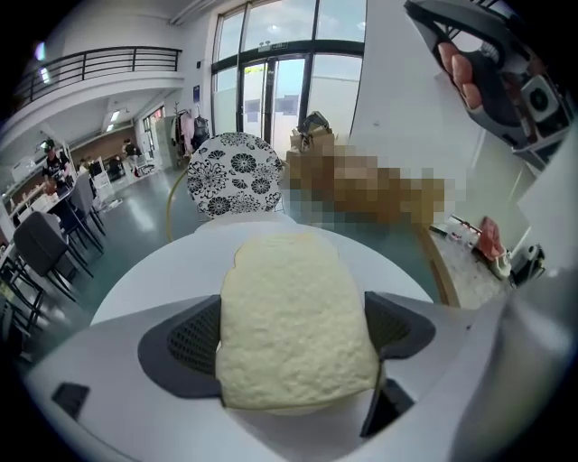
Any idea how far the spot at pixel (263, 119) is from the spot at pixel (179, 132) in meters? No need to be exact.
2.1
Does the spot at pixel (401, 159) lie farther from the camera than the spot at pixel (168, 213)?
yes
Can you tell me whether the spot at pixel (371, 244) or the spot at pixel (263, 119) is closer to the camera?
spot at pixel (371, 244)
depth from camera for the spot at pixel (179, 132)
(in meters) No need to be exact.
2.3
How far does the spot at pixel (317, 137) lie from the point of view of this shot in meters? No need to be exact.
1.8
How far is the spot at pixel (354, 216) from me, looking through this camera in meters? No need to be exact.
1.7
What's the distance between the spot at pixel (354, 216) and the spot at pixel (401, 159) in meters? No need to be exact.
1.4
